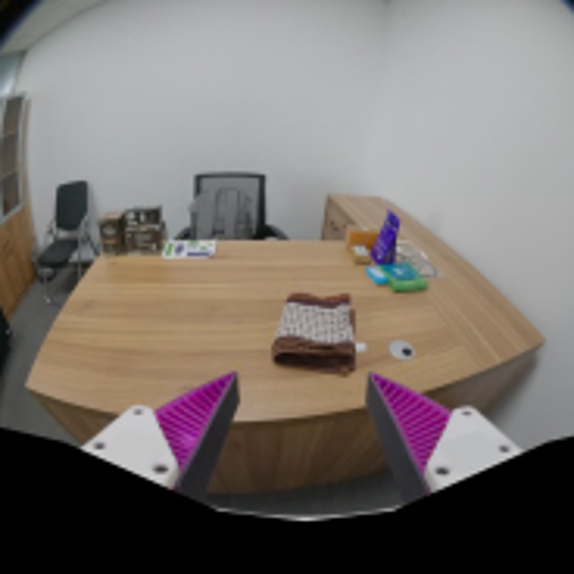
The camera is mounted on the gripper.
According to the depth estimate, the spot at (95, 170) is 1.57 m from the camera.
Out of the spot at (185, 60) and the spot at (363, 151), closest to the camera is the spot at (185, 60).
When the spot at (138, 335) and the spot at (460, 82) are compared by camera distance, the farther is the spot at (460, 82).
